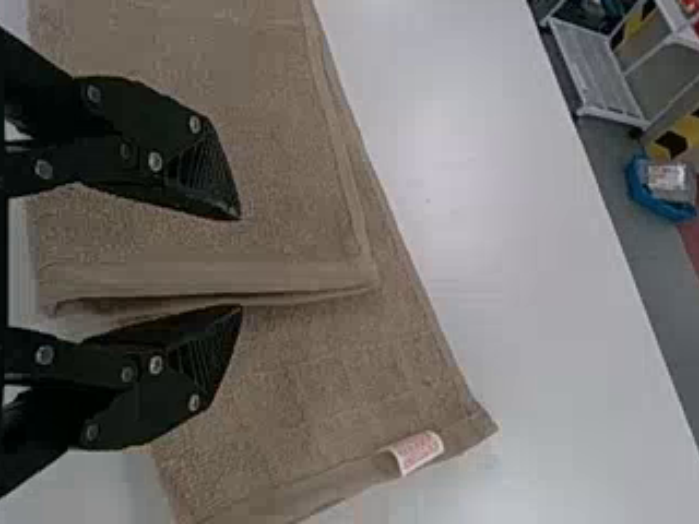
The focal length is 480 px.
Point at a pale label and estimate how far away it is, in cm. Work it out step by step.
Position in the image: (416, 450)
Opposite edges: (396, 461), (438, 437)
Size in pixels = sqrt((438 - 396)^2 + (461 - 437)^2) = 48 px
Real size: about 2.4 cm
Distance from the camera = focal length * real size / size in pixels = 480 * 2.4 / 48 = 24.0 cm
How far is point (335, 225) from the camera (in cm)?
29.3
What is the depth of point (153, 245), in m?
0.242
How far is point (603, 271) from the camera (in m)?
0.393
